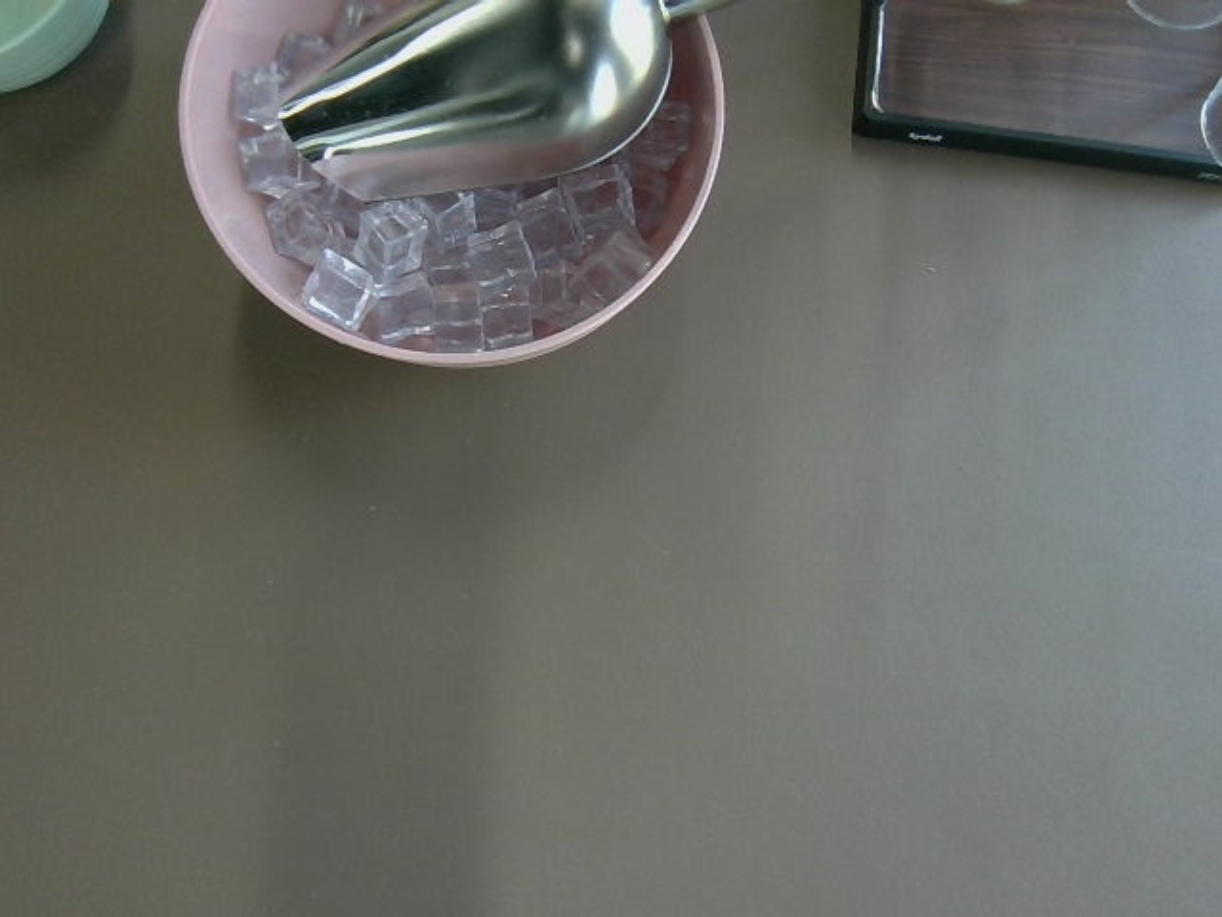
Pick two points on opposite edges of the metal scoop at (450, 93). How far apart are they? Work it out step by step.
Actual size ≈ 15.0 cm
Endpoints: (281, 116), (671, 65)
Apparent size = √((671 - 281)² + (116 - 65)²) = 393 px
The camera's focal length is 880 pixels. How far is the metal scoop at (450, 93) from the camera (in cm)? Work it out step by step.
Distance = focal length · actual size / apparent size = 880 · 15.0 / 393 = 33.6 cm
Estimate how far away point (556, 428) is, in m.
0.406
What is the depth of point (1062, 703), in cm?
39.8
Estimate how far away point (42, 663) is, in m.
0.380
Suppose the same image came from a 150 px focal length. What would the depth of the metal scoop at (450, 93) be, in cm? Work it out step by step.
Distance = focal length · actual size / apparent size = 150 · 15.0 / 393 = 5.7 cm
